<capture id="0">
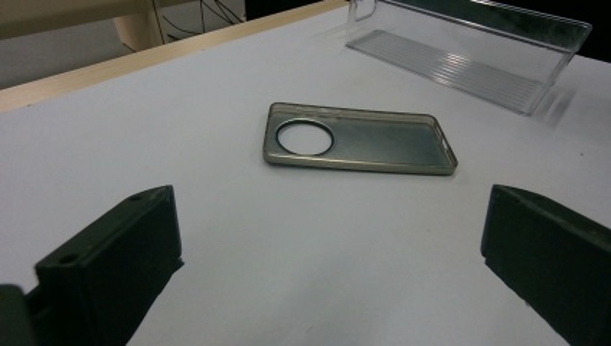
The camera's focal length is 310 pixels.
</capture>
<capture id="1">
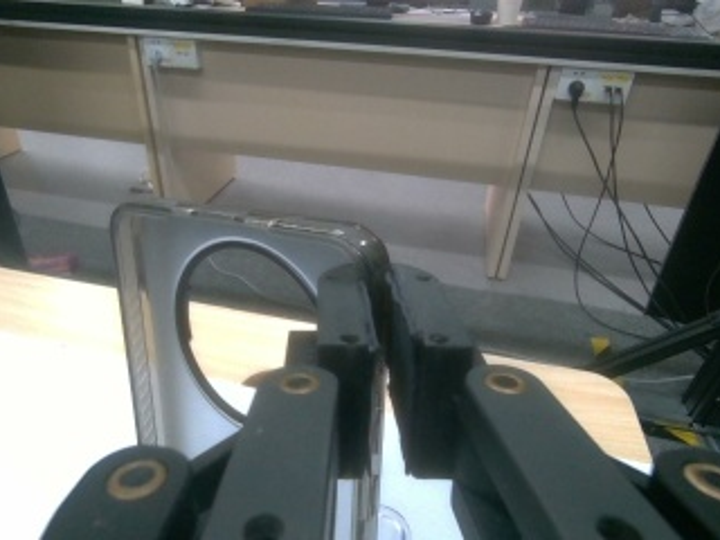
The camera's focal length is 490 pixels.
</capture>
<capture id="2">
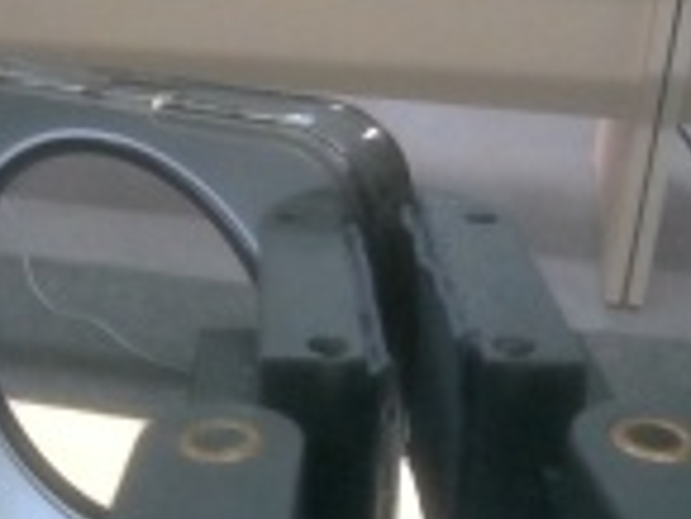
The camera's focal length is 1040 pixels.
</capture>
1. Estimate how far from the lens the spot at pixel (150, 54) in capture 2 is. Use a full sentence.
The estimated depth of the spot at pixel (150, 54) in capture 2 from the camera is 164.5 cm.
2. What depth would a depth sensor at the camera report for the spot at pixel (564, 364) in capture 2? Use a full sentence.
The z-distance from the camera to the spot at pixel (564, 364) in capture 2 is 7.7 cm.
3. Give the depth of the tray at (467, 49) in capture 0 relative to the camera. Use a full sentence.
Along the camera's viewing axis, the tray at (467, 49) in capture 0 is 37.1 cm out.
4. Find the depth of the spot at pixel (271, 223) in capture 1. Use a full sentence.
Along the camera's viewing axis, the spot at pixel (271, 223) in capture 1 is 13.3 cm out.
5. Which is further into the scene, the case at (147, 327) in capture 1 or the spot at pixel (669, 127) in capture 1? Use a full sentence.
Of the case at (147, 327) in capture 1 and the spot at pixel (669, 127) in capture 1, the one with the larger depth is the spot at pixel (669, 127) in capture 1.
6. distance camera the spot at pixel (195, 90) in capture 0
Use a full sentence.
The spot at pixel (195, 90) in capture 0 sits 34.4 cm from the camera.
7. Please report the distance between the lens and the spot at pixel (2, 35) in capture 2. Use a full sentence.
The z-distance from the camera to the spot at pixel (2, 35) in capture 2 is 165.3 cm.
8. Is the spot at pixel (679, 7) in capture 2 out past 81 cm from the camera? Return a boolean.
True
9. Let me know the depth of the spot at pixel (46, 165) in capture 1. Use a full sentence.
Relative to the camera, the spot at pixel (46, 165) in capture 1 sits at a depth of 227.6 cm.
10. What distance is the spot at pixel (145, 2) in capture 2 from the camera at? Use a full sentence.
Seen from the camera, the spot at pixel (145, 2) in capture 2 lies at a depth of 159.1 cm.
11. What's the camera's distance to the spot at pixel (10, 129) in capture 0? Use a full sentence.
The z-distance from the camera to the spot at pixel (10, 129) in capture 0 is 27.6 cm.
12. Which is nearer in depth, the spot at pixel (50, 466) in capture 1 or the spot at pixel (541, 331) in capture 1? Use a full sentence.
The nearer to the camera, of the spot at pixel (50, 466) in capture 1 and the spot at pixel (541, 331) in capture 1, is the spot at pixel (50, 466) in capture 1.
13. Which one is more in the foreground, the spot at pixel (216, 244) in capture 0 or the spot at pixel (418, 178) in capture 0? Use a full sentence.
Of the spot at pixel (418, 178) in capture 0 and the spot at pixel (216, 244) in capture 0, the one nearer the lens is the spot at pixel (216, 244) in capture 0.
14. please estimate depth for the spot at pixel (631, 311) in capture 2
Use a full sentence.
The camera sees the spot at pixel (631, 311) in capture 2 at a depth of 172.0 cm.
